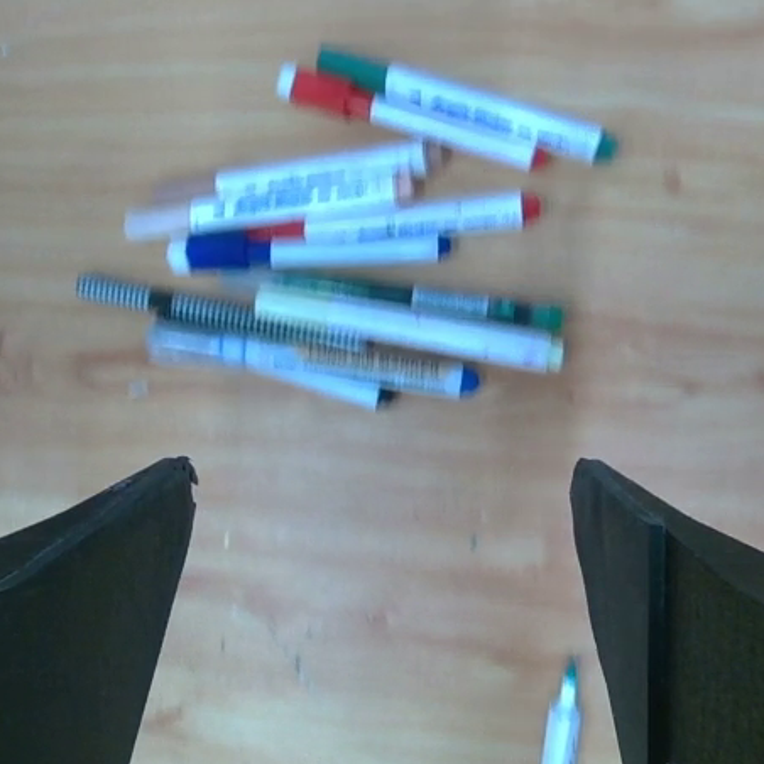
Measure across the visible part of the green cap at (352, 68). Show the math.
Physical size ≈ 2.9 cm
Edges: (318, 59), (385, 78)
Size in the image = √((385 − 318)² + (78 − 59)²) = 70 px
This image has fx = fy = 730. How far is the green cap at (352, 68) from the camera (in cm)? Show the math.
Depth = focal length × physical size / size in the image = 730 × 2.9 / 70 = 30.2 cm
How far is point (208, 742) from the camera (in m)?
0.320
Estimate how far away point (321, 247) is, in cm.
28.9
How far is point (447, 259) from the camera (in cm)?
29.2
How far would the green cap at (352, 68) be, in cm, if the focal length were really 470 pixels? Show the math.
Depth = focal length × physical size / size in the image = 470 × 2.9 / 70 = 19.5 cm
